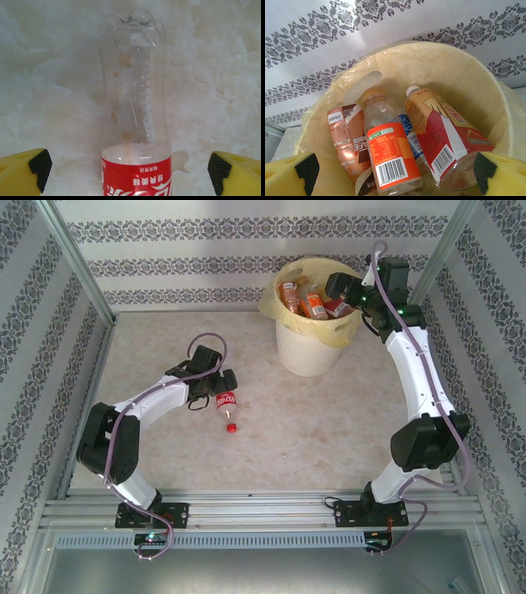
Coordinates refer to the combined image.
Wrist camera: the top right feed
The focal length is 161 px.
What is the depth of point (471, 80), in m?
0.192
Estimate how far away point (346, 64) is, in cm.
43.0
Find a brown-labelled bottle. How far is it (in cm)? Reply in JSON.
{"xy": [346, 136], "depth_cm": 23.7}
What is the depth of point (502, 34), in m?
0.331
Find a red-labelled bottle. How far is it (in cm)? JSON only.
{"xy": [444, 131], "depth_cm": 18.7}
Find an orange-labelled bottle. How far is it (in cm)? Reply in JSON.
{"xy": [392, 157], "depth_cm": 19.6}
